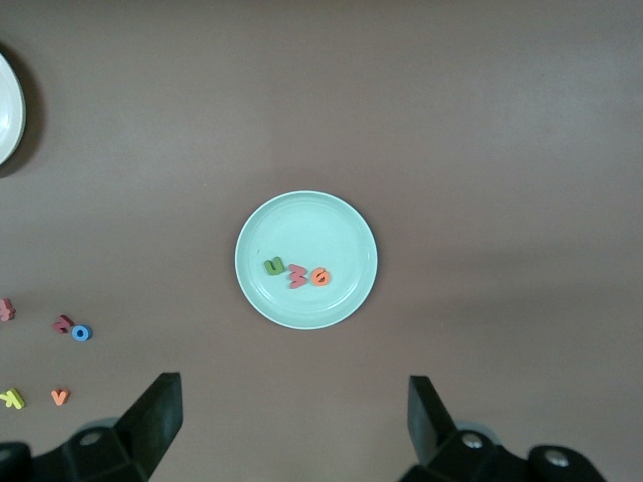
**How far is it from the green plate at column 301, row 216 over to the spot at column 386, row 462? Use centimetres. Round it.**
approximately 42 cm

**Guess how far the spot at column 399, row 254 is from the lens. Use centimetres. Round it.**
approximately 56 cm

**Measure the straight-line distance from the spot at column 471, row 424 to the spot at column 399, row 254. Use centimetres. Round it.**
approximately 30 cm

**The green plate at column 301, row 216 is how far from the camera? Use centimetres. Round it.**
approximately 55 cm

